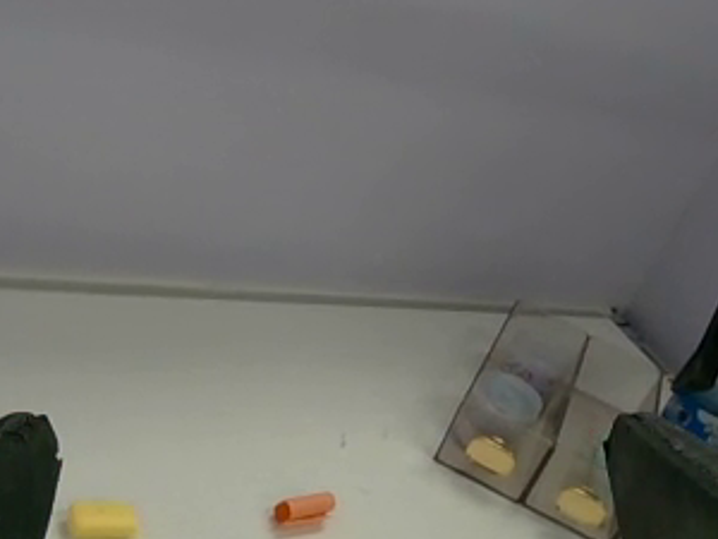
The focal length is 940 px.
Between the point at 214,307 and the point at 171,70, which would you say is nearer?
the point at 171,70

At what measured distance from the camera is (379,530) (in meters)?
0.662

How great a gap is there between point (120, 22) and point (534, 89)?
1.312 feet

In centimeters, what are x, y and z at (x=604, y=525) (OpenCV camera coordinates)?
(19.0, 19.9, 71.4)

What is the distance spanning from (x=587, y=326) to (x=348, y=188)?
1.209ft

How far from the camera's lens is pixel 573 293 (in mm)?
1113

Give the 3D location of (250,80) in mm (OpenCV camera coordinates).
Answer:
(-90, -156, 789)

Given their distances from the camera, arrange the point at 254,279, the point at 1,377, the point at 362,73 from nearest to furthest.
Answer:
the point at 1,377 → the point at 362,73 → the point at 254,279

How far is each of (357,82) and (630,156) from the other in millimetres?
351

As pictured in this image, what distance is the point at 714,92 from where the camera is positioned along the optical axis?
3.319 feet

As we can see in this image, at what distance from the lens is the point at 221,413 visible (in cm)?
71.3

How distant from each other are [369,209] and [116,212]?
0.801 feet

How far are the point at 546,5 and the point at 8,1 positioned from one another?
0.462 m

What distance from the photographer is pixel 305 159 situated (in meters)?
0.854

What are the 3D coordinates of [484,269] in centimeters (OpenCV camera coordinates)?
(13.8, 0.1, 103.0)

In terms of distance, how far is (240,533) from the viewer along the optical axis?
2.014ft

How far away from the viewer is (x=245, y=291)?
88.8 centimetres

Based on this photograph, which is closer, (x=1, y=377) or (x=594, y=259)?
(x=1, y=377)

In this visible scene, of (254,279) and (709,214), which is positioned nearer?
(254,279)

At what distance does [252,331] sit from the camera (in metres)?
0.821

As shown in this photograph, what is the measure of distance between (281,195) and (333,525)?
0.332 meters

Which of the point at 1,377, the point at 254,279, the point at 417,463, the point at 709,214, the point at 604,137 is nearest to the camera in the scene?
the point at 1,377

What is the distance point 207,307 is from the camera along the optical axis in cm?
83.0
